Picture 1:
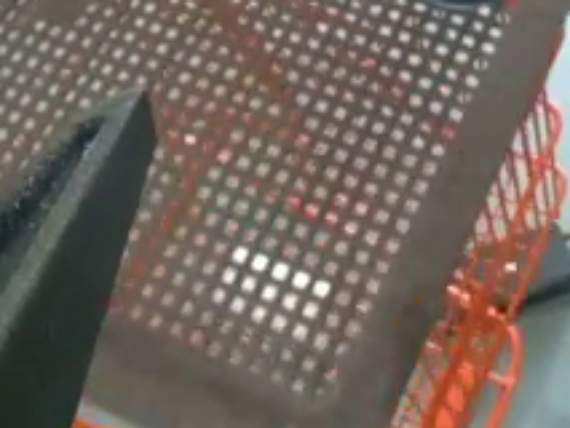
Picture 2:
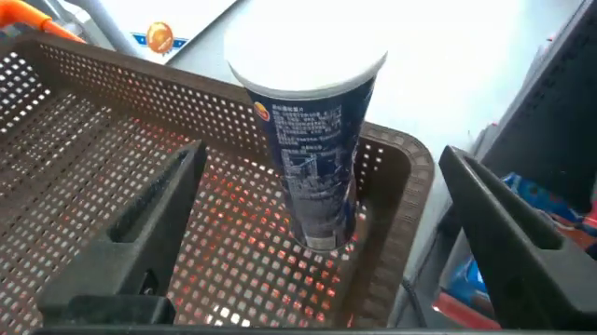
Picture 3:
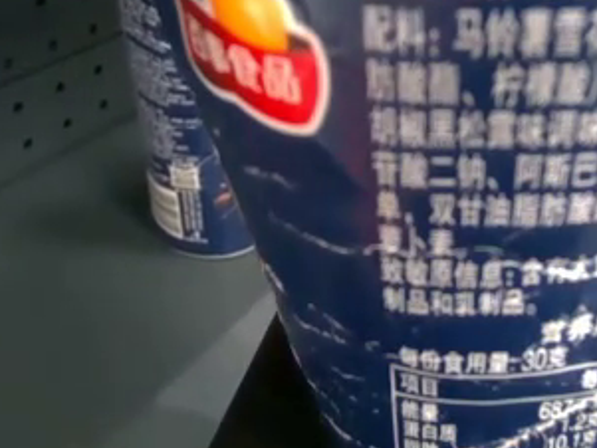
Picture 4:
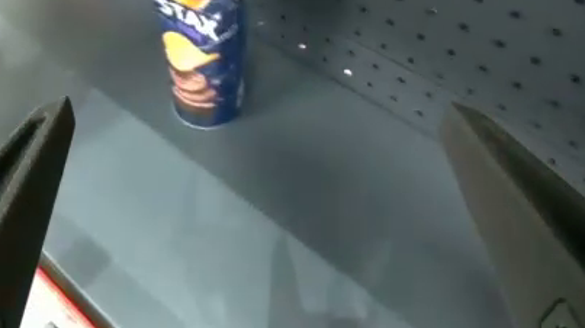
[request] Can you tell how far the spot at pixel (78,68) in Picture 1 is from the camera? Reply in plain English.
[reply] Seen from the camera, the spot at pixel (78,68) in Picture 1 lies at a depth of 48.9 cm.
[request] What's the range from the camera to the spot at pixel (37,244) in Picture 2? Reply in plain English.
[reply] From the look of it, the spot at pixel (37,244) in Picture 2 is 32.5 cm from the camera.
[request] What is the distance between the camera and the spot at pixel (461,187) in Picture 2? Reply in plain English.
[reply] The spot at pixel (461,187) in Picture 2 has a depth from the camera of 11.1 cm.
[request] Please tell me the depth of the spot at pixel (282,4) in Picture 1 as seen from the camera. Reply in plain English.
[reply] The spot at pixel (282,4) in Picture 1 is at a depth of 48.3 cm.
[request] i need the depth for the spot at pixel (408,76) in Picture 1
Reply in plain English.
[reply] Along the camera's viewing axis, the spot at pixel (408,76) in Picture 1 is 45.0 cm out.
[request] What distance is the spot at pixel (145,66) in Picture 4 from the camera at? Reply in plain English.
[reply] Along the camera's viewing axis, the spot at pixel (145,66) in Picture 4 is 46.2 cm out.
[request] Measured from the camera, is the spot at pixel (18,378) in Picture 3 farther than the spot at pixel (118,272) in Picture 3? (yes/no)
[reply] no
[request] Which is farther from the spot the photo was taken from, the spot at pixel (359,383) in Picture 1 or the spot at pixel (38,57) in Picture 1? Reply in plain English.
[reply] Of the spot at pixel (359,383) in Picture 1 and the spot at pixel (38,57) in Picture 1, the one sitting further away is the spot at pixel (38,57) in Picture 1.
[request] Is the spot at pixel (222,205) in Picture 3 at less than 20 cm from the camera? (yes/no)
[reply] no
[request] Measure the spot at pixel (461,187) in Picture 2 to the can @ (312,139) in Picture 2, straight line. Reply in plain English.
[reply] From the spot at pixel (461,187) in Picture 2 to the can @ (312,139) in Picture 2 it is 7.2 cm.
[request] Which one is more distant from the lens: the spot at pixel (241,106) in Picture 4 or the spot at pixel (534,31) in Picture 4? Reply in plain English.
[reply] Of the spot at pixel (241,106) in Picture 4 and the spot at pixel (534,31) in Picture 4, the one farther from the camera is the spot at pixel (241,106) in Picture 4.
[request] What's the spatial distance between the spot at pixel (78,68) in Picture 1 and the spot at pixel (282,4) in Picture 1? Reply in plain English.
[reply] The Euclidean distance from the spot at pixel (78,68) in Picture 1 to the spot at pixel (282,4) in Picture 1 measures 11.4 cm.
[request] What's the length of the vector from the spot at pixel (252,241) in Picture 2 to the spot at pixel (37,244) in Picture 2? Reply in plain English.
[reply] The spot at pixel (252,241) in Picture 2 and the spot at pixel (37,244) in Picture 2 are 23.4 cm apart.
